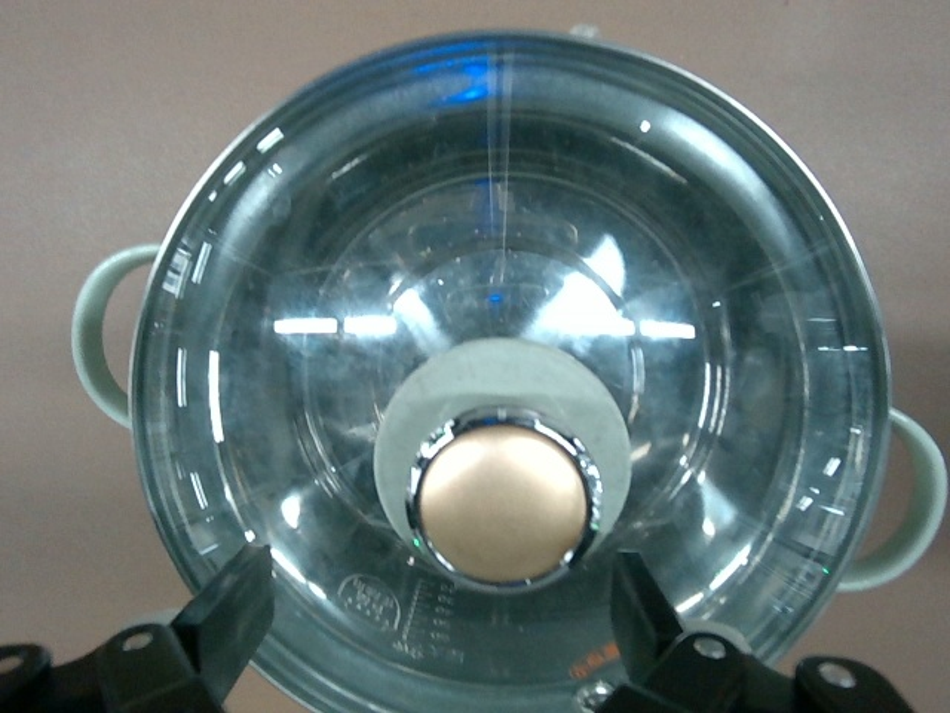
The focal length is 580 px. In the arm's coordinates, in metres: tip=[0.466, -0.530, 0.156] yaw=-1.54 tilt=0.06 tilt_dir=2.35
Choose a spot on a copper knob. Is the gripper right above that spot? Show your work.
Copper knob: pixel (499, 501)
Where the gripper would land: (474, 436)
Error right in the picture ~ 0.017 m
Error up in the picture ~ 0.035 m (as if seen from straight overhead; perspective puts the point's pixel below the landing spot)
Picture right, in the arm's axes = (cos(yaw), sin(yaw)) = (cos(-1.54), sin(-1.54)) = (0.031, -1.000)
Picture up, in the arm's axes = (-sin(yaw), cos(yaw)) = (1.000, 0.031)
Move = error right * picture right + error up * picture up = 0.017 * (0.031, -1.000) + 0.035 * (1.000, 0.031) = (0.036, -0.016) m
Target = tip + move = (0.466, -0.530) + (0.036, -0.016) = (0.502, -0.546) m
Distance to move = sqrt(0.036**2 + (-0.016)**2) = 0.039 m
Lined up (within 0.02 m)? 0.039 >= 0.02, so no
